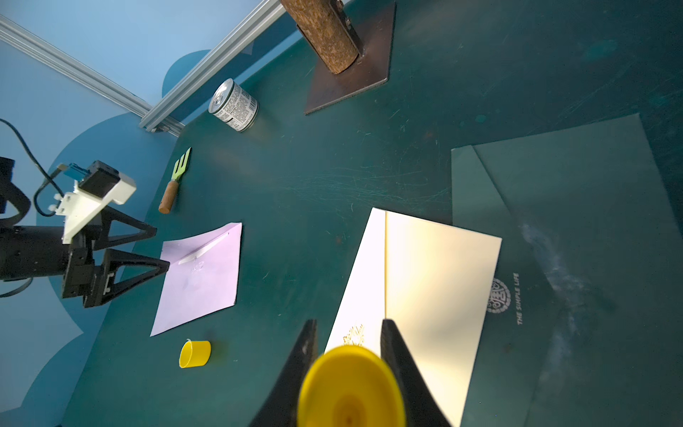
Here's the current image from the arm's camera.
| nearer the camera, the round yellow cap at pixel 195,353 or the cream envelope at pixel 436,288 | cream envelope |
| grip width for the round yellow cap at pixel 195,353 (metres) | 0.037 |
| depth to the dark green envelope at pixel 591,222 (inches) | 5.9 |
